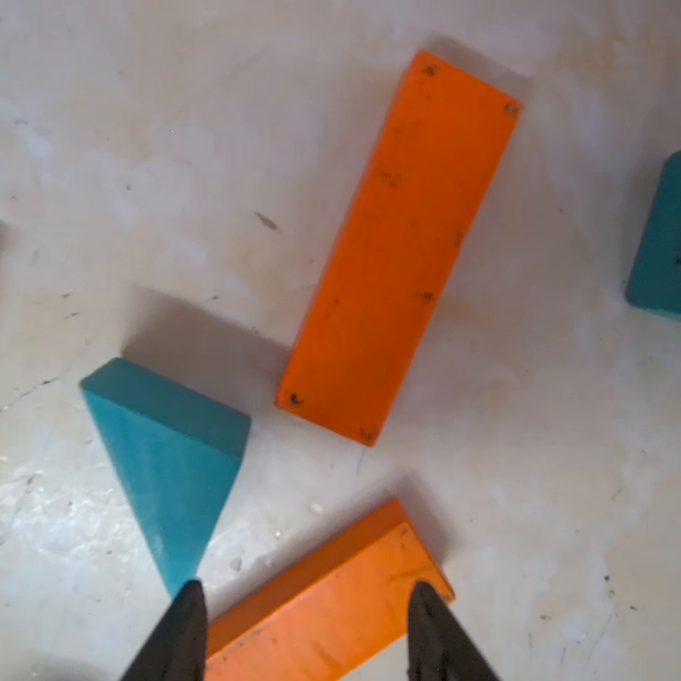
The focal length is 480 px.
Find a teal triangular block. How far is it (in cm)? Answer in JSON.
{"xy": [174, 454], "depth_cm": 11.9}
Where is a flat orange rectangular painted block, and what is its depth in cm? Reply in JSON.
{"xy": [313, 632], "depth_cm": 14.0}
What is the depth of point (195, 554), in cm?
12.5
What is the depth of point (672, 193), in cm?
13.6
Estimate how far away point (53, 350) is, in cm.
13.6
